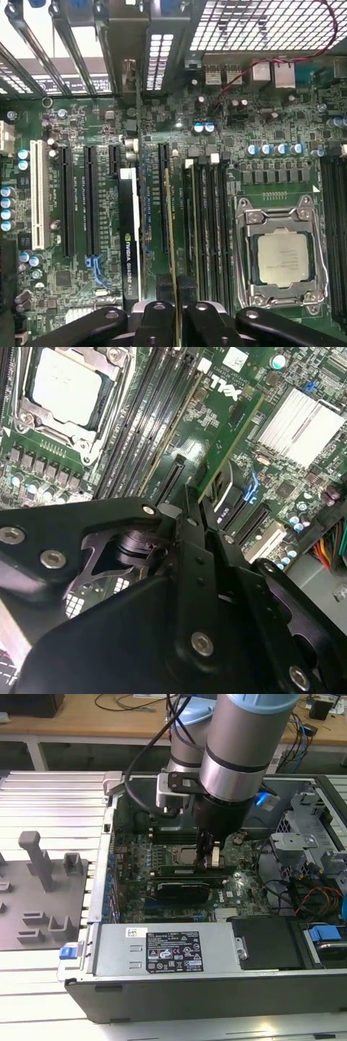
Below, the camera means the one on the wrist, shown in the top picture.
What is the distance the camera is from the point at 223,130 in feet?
0.833

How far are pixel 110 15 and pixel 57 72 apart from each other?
76mm

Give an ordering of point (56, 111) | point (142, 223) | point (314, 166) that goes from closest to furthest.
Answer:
point (142, 223), point (56, 111), point (314, 166)

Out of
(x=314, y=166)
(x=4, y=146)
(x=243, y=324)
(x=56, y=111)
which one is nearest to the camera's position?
(x=243, y=324)

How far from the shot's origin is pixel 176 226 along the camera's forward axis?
0.794 ft

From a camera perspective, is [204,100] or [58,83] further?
[204,100]

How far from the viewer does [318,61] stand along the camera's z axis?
0.244 meters

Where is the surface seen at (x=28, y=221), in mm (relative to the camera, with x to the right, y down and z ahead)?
(-118, 39, 226)

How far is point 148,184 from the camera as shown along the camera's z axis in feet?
0.794

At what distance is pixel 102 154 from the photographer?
239mm

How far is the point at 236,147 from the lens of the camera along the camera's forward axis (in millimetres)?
254

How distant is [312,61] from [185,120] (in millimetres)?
115

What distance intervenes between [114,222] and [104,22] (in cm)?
15.0

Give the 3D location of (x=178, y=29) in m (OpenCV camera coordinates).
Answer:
(0.002, -0.075, 0.150)

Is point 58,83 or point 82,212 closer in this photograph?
point 58,83

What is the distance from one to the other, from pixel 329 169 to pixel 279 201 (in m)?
0.053

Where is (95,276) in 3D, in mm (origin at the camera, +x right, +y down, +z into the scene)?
(-60, 79, 215)

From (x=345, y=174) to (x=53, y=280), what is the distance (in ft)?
0.875

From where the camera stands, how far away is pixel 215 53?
22.1cm

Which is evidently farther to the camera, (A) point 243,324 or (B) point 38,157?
(B) point 38,157

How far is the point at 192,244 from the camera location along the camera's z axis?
0.790 feet

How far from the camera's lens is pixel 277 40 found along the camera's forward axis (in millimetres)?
210

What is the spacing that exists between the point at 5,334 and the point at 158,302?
0.138m
